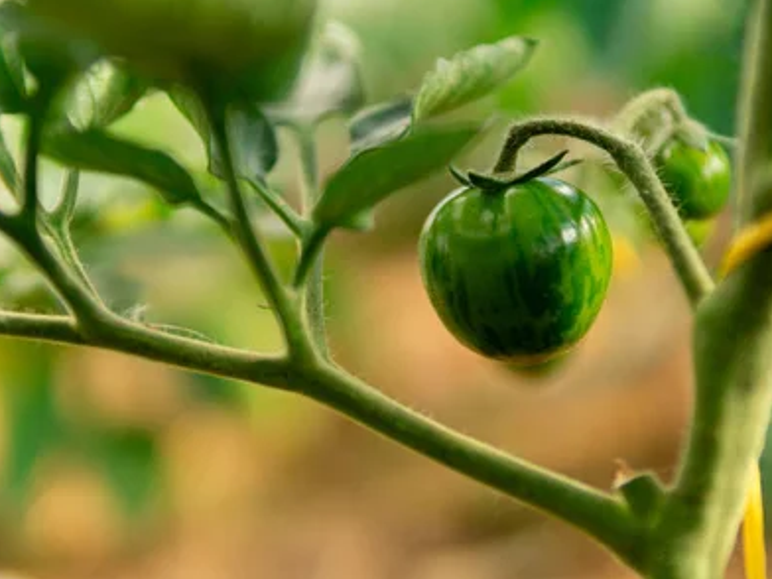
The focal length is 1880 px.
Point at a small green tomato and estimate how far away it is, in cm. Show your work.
Location: (696, 178)
Opposite edges: (676, 140), (715, 213)
Apparent span = √((715 − 676)² + (213 − 140)²) = 83 px
Physical span ≈ 1.5 cm
Depth = focal length × physical span ÷ apparent span = 1880 × 1.5 ÷ 83 = 34.0 cm
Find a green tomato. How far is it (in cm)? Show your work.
Location: (516, 268)
Opposite edges: (420, 260), (611, 272)
Apparent span = √((611 − 420)² + (272 − 260)²) = 191 px
Physical span ≈ 3.2 cm
Depth = focal length × physical span ÷ apparent span = 1880 × 3.2 ÷ 191 = 31.5 cm
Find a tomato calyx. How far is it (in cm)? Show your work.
Location: (513, 178)
Opposite edges: (453, 178), (579, 162)
Apparent span = √((579 − 453)² + (178 − 162)²) = 127 px
Physical span ≈ 2.2 cm
Depth = focal length × physical span ÷ apparent span = 1880 × 2.2 ÷ 127 = 32.6 cm
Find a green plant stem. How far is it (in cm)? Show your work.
Location: (477, 457)
Opposite edges: (304, 379), (631, 532)
Apparent span = √((631 − 304)² + (532 − 379)²) = 361 px
Physical span ≈ 5.6 cm
Depth = focal length × physical span ÷ apparent span = 1880 × 5.6 ÷ 361 = 29.2 cm
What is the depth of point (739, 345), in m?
0.295
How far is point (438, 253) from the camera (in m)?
0.320
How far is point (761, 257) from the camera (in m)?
0.290
